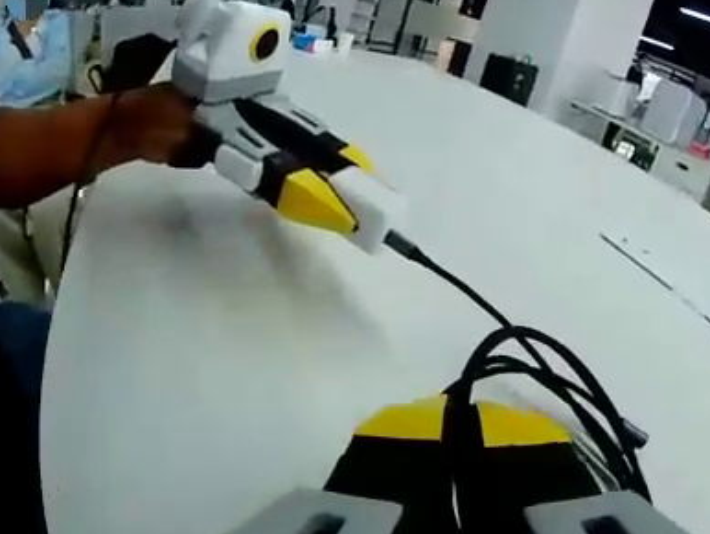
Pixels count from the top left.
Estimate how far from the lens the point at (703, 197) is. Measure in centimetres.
151.2 centimetres

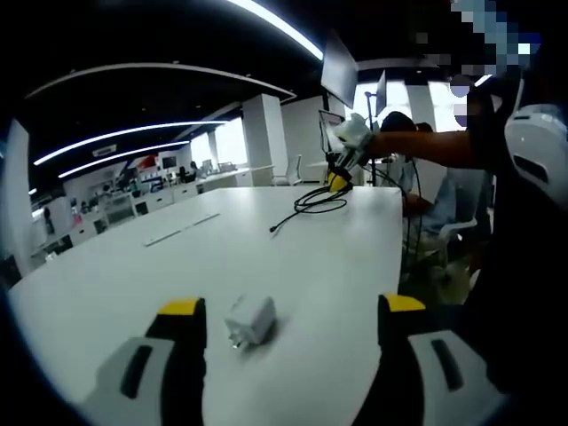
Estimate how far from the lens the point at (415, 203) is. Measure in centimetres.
76.8 centimetres

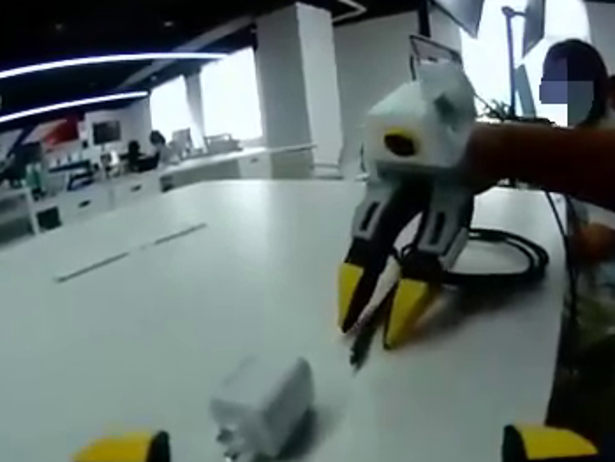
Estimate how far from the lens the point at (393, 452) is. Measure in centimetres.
15.3 centimetres

